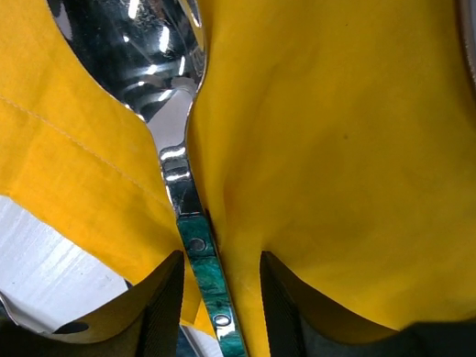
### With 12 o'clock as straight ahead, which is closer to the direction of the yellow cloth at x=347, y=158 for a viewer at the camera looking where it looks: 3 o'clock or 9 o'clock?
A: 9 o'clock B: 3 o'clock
B

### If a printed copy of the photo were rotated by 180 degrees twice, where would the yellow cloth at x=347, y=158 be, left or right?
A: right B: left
A

